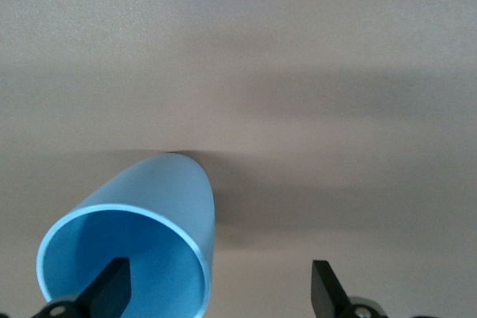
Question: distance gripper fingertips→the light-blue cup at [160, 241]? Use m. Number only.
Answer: 0.072

